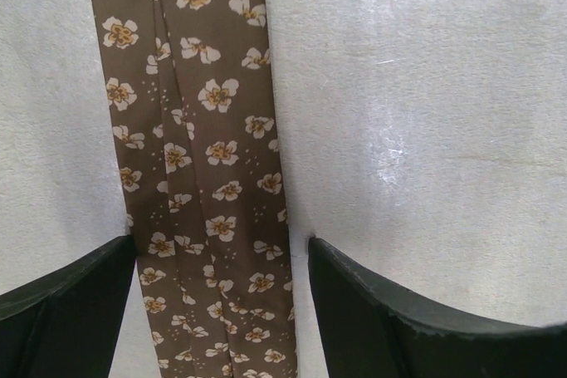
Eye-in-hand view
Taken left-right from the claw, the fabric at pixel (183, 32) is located 1.0 cm left.
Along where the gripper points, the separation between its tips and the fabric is 3.1 cm.
